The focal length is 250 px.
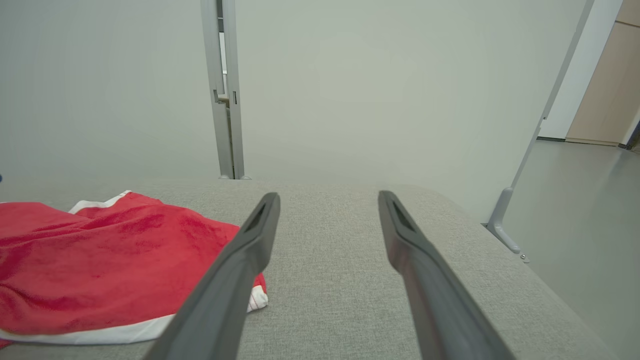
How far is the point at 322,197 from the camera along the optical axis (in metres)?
0.450

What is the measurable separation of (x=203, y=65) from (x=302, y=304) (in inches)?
26.27

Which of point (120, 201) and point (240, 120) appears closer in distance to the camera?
point (120, 201)

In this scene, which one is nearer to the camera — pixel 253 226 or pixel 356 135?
pixel 253 226

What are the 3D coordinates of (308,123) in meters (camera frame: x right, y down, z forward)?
(-0.034, -0.171, 0.751)

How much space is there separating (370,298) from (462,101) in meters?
0.728

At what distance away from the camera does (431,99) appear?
2.454ft

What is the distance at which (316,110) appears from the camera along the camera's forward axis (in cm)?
73.7

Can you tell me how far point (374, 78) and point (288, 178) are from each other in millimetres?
407

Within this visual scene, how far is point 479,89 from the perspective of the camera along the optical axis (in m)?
0.744

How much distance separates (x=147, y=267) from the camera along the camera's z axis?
249 millimetres

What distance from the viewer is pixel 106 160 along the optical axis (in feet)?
2.458

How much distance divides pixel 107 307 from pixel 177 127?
0.629m

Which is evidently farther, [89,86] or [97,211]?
[89,86]

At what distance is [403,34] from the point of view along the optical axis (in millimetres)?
667

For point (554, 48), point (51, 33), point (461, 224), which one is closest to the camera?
point (461, 224)

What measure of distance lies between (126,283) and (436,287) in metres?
0.277

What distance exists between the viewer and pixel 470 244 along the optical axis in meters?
0.366

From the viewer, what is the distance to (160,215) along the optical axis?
0.301 metres

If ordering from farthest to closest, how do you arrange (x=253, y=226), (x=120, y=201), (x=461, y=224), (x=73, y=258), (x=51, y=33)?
(x=51, y=33) → (x=461, y=224) → (x=120, y=201) → (x=73, y=258) → (x=253, y=226)

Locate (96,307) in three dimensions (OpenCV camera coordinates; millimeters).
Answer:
(-195, 111, 205)

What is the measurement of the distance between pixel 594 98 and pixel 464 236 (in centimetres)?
313.6

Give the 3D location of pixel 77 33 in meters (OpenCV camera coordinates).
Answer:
(-0.629, -0.378, 0.601)
